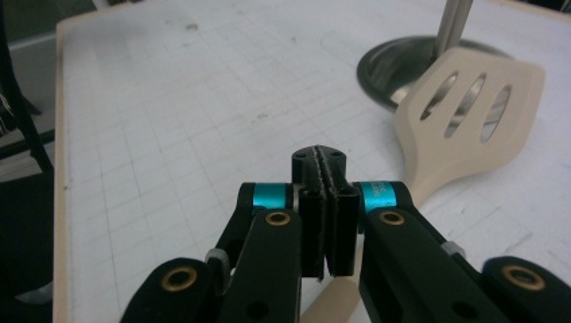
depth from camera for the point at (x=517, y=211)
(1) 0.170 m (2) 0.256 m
(1)
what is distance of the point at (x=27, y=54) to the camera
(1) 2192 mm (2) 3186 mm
(1)
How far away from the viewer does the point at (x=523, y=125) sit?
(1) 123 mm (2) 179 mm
(2)
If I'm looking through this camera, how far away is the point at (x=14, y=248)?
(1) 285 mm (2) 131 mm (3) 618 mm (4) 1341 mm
(1)
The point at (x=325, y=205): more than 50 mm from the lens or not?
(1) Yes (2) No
(1)
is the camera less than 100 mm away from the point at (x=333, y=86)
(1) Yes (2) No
(2)
